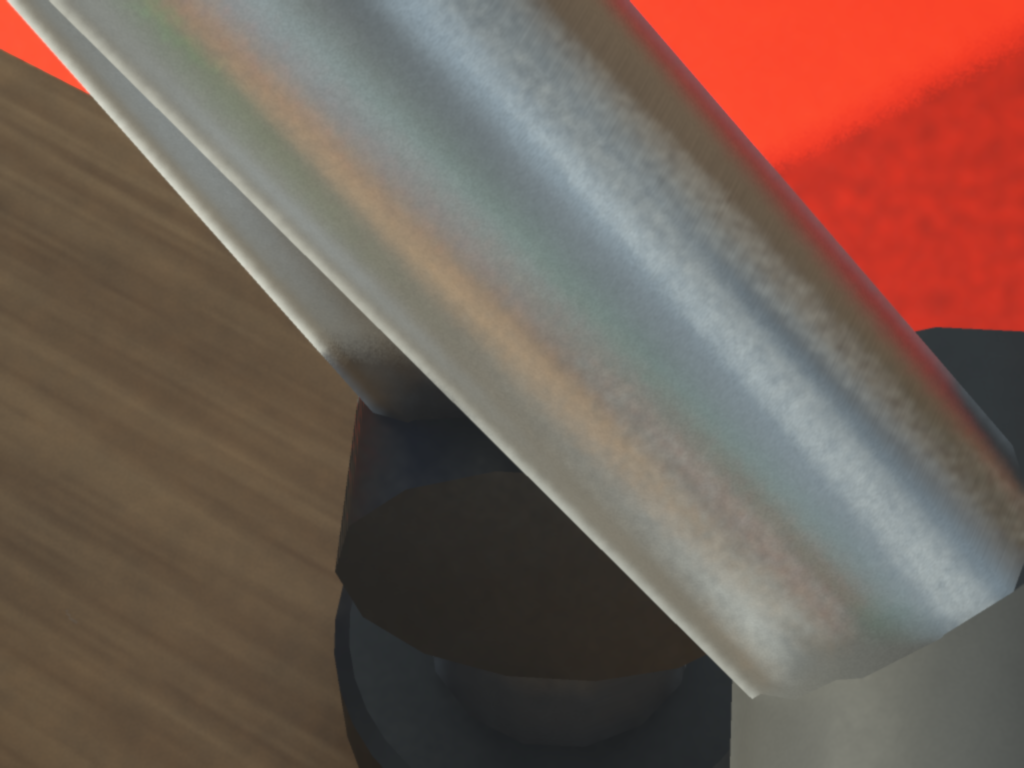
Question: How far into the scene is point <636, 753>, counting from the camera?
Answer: I'd estimate 571 mm.

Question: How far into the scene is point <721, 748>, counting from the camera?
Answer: I'd estimate 571 mm.

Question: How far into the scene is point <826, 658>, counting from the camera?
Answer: I'd estimate 404 mm.

